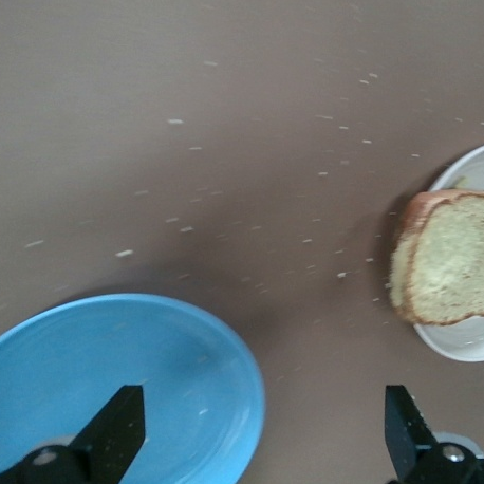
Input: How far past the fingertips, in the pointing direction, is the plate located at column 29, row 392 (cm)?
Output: That'd be 9.4 centimetres.
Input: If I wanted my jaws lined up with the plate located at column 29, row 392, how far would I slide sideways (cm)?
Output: Roughly 16.0 centimetres left.
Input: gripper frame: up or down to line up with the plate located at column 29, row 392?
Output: Move down.
